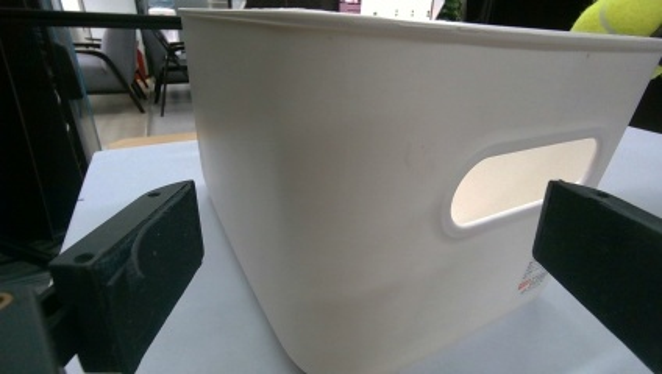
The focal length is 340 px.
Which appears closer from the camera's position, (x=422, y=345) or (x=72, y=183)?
(x=422, y=345)

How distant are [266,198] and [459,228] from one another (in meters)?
0.076

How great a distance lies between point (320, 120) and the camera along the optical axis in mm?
92

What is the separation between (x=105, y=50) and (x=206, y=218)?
8.554ft

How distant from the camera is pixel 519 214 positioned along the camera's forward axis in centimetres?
14.9

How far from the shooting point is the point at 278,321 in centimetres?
16.3

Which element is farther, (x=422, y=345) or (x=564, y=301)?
(x=564, y=301)

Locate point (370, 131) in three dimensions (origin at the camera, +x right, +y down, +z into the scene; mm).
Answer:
(11, -15, 94)

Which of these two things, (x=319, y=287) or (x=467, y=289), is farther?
(x=467, y=289)

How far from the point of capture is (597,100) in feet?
0.453

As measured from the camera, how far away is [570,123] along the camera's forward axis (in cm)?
13.7

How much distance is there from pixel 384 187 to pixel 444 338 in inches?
4.73

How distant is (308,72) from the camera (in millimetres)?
88

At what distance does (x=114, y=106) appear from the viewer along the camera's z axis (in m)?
2.725

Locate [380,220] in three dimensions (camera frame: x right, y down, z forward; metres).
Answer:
(0.016, 0.011, 0.110)

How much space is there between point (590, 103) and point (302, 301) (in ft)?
0.463

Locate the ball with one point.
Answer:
(622,16)

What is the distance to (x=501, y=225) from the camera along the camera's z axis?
0.148 m
